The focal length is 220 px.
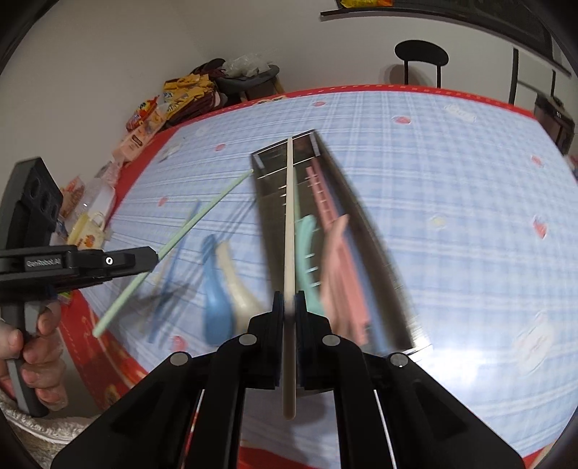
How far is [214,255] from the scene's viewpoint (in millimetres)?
256

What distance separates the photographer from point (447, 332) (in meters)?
0.139

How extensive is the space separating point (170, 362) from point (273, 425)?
5.75 inches

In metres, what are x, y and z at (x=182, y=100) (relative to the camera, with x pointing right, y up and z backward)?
(-0.461, 0.615, -0.755)

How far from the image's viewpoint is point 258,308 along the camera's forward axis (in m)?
0.199

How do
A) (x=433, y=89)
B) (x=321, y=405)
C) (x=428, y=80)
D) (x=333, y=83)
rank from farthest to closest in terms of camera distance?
(x=333, y=83)
(x=428, y=80)
(x=433, y=89)
(x=321, y=405)

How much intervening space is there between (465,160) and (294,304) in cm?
29.5

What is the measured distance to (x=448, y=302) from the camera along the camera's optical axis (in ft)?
0.498

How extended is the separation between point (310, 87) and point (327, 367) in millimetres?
1336

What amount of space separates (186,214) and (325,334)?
0.315 meters

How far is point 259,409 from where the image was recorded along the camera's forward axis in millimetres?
155

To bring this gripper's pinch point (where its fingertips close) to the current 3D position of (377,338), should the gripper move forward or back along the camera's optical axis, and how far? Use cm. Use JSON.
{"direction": "forward", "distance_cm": 2.8}

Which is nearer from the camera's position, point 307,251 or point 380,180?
point 307,251

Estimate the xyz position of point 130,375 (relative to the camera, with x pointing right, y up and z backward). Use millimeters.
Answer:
(-219, -189, -208)

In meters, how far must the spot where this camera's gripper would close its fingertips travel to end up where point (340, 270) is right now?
0.082

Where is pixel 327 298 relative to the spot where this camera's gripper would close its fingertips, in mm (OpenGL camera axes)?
(33, -13, -54)

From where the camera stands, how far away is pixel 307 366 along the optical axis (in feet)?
0.231

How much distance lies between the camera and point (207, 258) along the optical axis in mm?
264

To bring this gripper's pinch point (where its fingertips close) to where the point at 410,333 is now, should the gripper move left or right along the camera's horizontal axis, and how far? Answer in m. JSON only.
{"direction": "right", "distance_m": 0.080}

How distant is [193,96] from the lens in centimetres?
74.2

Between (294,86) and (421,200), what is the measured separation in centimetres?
119.0

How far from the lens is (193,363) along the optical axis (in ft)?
0.222

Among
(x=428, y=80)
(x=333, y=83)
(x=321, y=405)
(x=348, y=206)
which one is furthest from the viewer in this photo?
(x=333, y=83)

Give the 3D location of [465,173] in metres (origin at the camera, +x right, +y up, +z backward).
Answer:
(0.228, 0.085, -0.207)

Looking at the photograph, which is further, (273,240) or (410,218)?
(273,240)

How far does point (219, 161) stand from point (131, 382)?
40.2cm
